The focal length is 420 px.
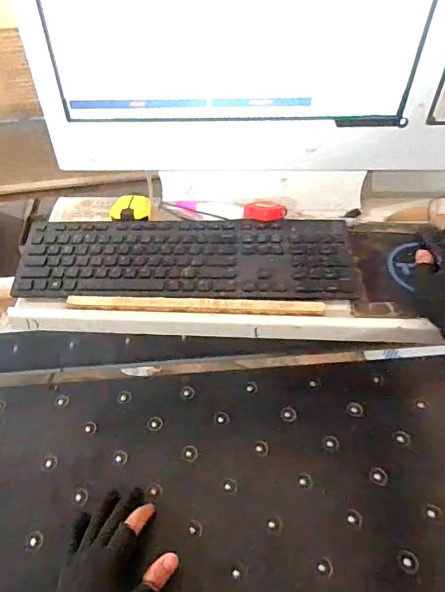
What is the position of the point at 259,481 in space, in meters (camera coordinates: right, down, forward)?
(0.048, 0.247, 0.562)

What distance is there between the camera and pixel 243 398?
648mm

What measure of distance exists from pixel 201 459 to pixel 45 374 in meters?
0.305

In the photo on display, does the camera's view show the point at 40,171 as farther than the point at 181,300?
Yes

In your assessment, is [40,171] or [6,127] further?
[40,171]

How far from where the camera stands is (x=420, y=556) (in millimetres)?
512

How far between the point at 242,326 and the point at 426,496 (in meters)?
0.324

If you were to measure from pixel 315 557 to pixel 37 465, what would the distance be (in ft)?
1.261

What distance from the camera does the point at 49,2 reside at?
0.489 m

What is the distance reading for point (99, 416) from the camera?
24.66 inches

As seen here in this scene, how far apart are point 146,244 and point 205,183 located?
0.143 metres

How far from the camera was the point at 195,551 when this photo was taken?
49.7cm

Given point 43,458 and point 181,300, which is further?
point 43,458

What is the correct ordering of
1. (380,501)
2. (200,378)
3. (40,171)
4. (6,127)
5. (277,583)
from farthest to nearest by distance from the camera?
(40,171), (6,127), (200,378), (380,501), (277,583)

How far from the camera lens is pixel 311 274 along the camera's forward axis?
54.5 cm

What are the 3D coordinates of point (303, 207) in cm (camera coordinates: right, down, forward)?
(11.9, -13.0, 63.8)

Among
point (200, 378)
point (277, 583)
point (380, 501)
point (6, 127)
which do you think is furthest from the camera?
point (6, 127)

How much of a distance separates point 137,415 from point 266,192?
38.6 centimetres

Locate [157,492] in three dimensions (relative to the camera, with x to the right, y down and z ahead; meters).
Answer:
(-0.087, 0.260, 0.548)

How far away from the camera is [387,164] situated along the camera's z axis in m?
0.608

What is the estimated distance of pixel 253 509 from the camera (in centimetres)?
53.6

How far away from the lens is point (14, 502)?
0.541 m

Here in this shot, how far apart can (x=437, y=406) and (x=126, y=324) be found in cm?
47.1
